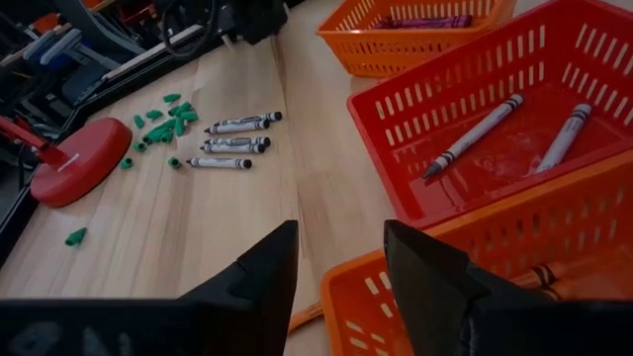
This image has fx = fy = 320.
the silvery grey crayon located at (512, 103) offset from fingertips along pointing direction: 12.6 cm
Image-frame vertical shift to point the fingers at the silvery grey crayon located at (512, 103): up
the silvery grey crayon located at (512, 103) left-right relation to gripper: right
